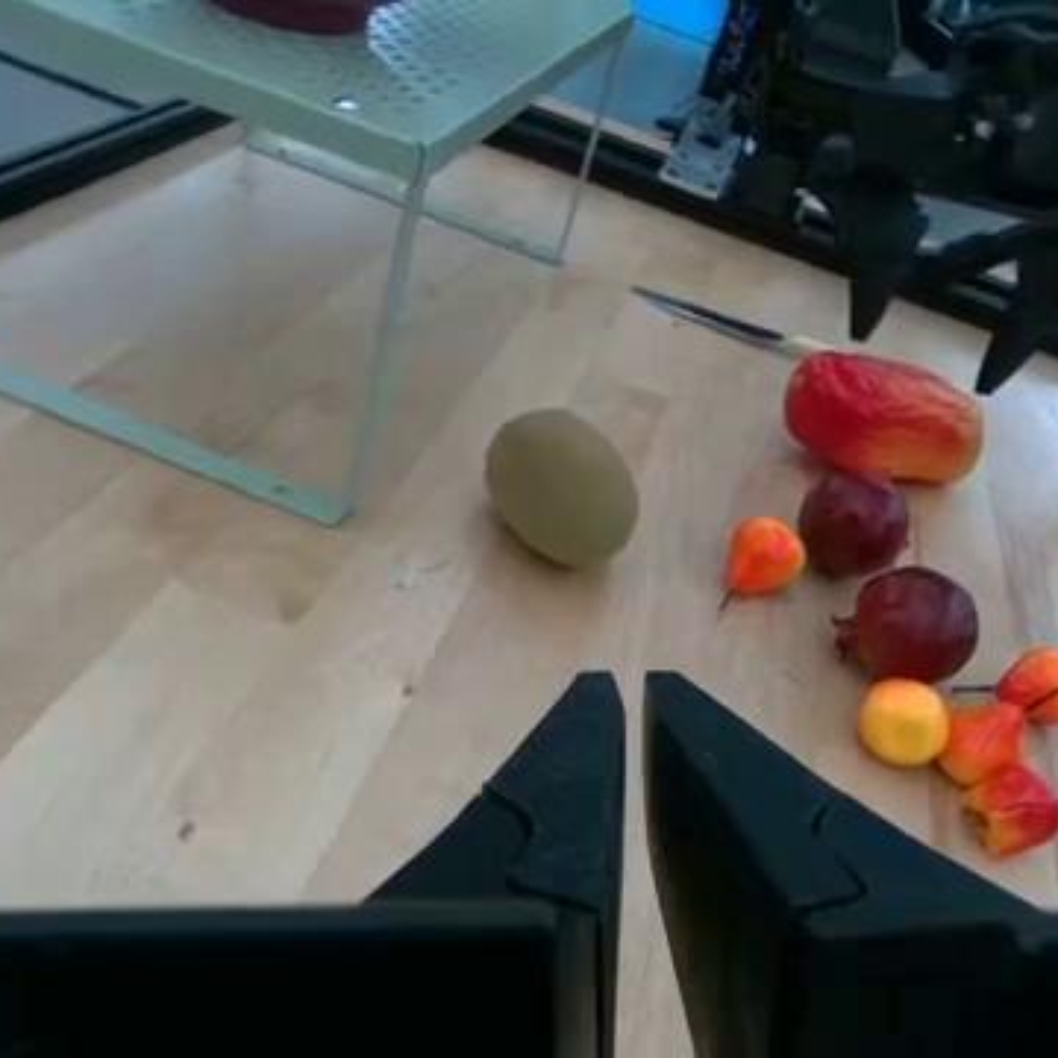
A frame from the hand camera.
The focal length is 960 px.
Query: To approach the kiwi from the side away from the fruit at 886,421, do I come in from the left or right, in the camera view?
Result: left
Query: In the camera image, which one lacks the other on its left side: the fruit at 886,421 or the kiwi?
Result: the kiwi
